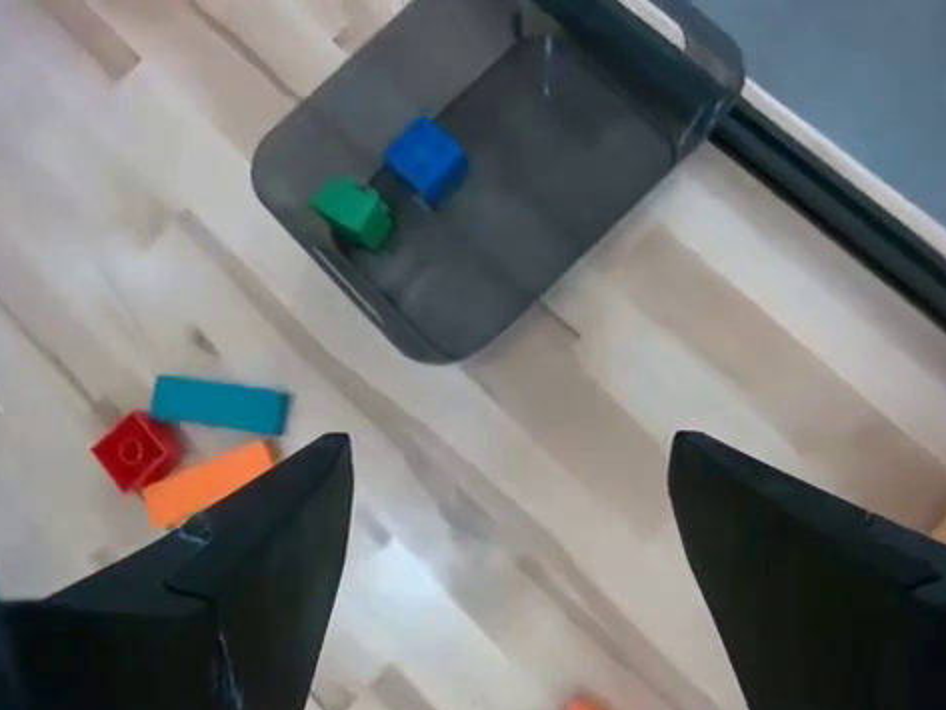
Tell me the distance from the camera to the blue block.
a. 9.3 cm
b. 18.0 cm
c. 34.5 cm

c. 34.5 cm

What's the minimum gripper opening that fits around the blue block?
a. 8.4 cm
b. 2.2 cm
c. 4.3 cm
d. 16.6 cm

c. 4.3 cm

